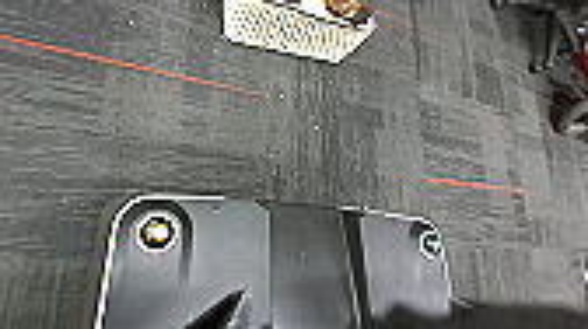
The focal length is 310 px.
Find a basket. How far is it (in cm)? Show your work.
Position in the image: (292, 29)
Opposite edges: (225, 31), (372, 31)
Span in the image = 372 - 225 = 147 px
Actual span ~ 40.5 cm
Depth = focal length * actual span / span in the image = 310 * 40.5 / 147 = 85.4 cm
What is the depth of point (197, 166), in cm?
75.5
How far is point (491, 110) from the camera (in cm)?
142.7
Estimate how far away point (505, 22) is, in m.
1.66
